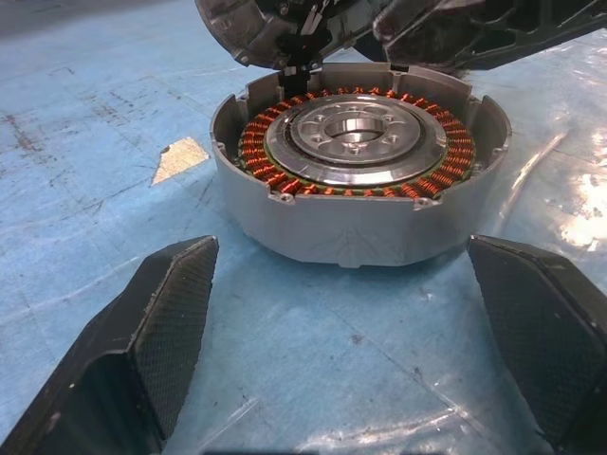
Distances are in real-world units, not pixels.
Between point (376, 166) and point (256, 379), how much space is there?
0.068m

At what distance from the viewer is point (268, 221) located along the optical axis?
103 millimetres

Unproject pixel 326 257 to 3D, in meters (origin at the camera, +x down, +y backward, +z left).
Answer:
(0.009, -0.105, -0.007)

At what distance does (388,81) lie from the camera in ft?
0.485

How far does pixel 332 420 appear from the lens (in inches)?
3.45

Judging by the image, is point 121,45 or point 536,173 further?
point 121,45

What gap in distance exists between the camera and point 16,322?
0.361ft

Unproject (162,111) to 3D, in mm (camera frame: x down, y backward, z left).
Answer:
(-63, -204, 76)

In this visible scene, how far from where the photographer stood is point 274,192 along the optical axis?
0.103 metres

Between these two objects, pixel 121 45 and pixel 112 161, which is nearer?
pixel 112 161

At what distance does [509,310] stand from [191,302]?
2.82 inches

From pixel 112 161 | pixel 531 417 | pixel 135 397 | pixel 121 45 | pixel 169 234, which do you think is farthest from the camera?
pixel 121 45

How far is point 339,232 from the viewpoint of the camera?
0.320 ft

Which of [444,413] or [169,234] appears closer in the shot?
[444,413]

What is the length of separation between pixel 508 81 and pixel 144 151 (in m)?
0.204

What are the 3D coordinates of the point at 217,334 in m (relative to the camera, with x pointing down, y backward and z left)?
(0.030, -0.104, 0.024)

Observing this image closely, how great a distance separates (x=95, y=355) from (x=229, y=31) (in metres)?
0.103

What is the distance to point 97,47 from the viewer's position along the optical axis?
0.946 ft

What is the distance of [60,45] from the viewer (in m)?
0.296

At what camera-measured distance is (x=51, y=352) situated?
10.3 cm

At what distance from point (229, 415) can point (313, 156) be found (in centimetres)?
7.4

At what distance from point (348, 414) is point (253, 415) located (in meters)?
0.023

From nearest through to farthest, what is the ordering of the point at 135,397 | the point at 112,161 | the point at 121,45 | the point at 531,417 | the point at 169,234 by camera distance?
the point at 135,397 < the point at 531,417 < the point at 169,234 < the point at 112,161 < the point at 121,45
